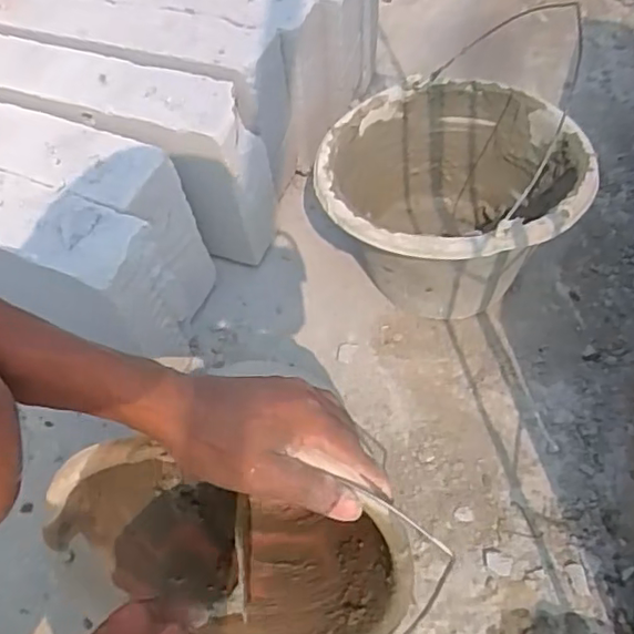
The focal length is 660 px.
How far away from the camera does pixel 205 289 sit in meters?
0.740

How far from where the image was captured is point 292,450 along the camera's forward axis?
1.293 feet

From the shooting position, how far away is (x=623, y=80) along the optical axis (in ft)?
3.092

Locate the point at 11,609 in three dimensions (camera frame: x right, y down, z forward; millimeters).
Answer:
(-273, 261, 587)

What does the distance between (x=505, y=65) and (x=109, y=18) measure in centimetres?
57.5

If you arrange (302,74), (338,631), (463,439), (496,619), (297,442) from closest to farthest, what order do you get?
(297,442)
(338,631)
(496,619)
(463,439)
(302,74)

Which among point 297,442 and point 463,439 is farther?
point 463,439

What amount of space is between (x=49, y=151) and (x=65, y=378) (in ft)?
1.116

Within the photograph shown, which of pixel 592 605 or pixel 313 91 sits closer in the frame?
pixel 592 605

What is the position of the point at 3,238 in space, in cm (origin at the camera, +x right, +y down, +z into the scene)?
(-26.7, -6.7, 56.1)

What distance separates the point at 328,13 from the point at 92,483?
565mm

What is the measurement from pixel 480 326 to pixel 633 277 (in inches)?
7.47

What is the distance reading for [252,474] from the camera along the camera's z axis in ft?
1.232

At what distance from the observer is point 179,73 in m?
0.665

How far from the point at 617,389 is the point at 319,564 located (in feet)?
1.178

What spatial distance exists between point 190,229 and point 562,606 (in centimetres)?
49.9

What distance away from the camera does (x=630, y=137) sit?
2.875ft

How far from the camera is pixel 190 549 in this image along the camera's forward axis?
57.8cm

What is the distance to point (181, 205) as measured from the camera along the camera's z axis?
657 mm

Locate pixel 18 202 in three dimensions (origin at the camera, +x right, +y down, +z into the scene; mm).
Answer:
(-266, -102, 585)

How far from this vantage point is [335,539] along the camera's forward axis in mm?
574

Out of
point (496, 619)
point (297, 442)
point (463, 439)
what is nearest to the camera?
point (297, 442)

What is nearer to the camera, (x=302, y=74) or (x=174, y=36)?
(x=174, y=36)
